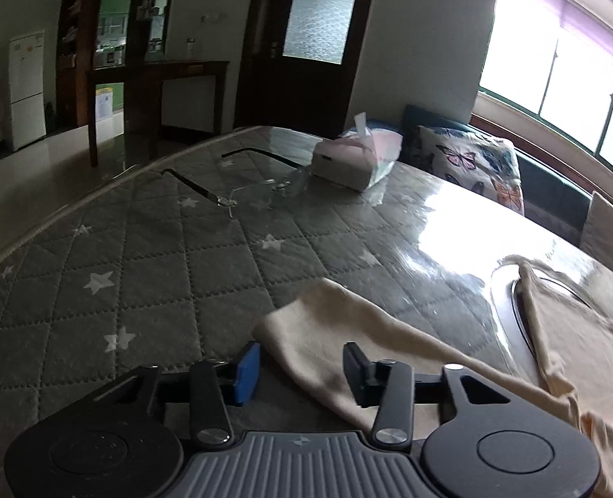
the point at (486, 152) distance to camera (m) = 1.38
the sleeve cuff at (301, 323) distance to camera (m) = 0.18
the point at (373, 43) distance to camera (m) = 1.60
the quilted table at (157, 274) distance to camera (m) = 0.21
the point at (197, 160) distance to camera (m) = 0.40
